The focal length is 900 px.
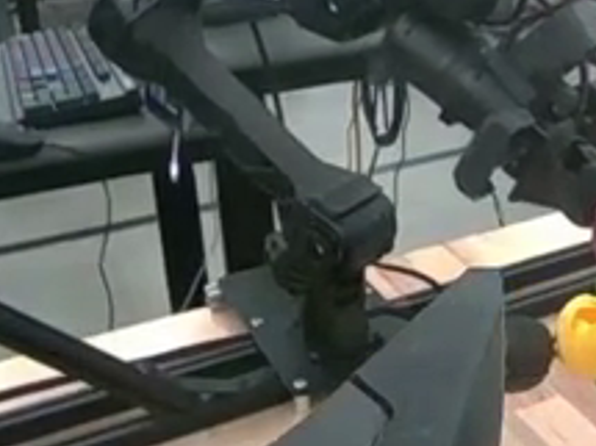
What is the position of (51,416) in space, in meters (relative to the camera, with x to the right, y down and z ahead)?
(-0.181, 0.145, 0.747)

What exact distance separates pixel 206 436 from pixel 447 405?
2.245 ft

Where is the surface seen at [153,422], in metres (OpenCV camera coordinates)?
(-0.104, 0.150, 0.732)

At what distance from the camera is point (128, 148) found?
46.40 inches

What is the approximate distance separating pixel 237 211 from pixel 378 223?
48.0cm

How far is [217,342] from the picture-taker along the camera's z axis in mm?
829

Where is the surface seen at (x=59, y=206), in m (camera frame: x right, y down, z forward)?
(-0.778, -0.065, 3.242)

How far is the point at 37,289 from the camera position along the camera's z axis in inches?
107.39

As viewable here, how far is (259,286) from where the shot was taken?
0.888 metres

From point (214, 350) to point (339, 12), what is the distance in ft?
1.112

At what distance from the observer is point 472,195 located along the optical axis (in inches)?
20.56

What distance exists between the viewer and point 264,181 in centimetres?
73.7

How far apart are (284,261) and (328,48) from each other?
55.4cm

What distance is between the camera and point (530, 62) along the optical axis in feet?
1.827

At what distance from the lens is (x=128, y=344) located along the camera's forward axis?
2.786ft

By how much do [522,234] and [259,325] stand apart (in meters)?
0.321

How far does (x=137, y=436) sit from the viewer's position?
726mm
